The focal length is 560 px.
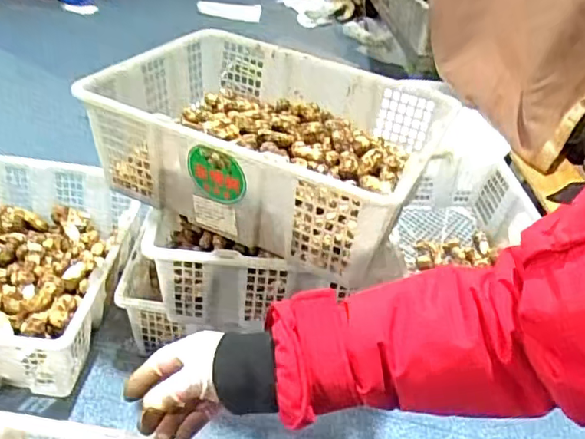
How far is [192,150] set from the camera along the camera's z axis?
0.69m

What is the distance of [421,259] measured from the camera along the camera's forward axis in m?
1.21

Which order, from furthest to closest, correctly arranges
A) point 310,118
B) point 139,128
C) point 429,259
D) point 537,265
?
point 429,259
point 310,118
point 139,128
point 537,265

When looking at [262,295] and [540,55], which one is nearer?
[262,295]

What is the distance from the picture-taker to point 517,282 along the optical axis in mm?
404

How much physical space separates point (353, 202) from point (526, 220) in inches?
29.31

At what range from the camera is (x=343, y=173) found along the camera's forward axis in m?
0.77

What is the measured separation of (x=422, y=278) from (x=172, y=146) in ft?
1.29

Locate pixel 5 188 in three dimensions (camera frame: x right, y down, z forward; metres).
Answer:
(-0.601, -0.065, 1.168)

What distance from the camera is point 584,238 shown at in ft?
1.05

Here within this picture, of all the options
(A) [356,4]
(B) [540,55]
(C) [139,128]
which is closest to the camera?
(C) [139,128]

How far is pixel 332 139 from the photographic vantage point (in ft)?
2.79

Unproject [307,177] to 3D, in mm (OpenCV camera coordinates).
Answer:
(17, -47, 634)

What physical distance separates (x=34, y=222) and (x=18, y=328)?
28.3 centimetres

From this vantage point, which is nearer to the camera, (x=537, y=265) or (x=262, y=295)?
(x=537, y=265)

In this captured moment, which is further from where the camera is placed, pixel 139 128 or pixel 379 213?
pixel 139 128

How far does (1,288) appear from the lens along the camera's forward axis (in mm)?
1019

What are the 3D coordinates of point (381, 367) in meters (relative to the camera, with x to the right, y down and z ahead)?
(0.068, 0.113, 0.427)

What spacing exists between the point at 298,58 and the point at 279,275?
35.4 centimetres

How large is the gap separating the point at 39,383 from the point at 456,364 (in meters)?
0.74

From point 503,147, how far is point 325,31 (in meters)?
1.14

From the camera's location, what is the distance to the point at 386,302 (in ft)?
1.47

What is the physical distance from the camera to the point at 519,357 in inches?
15.48
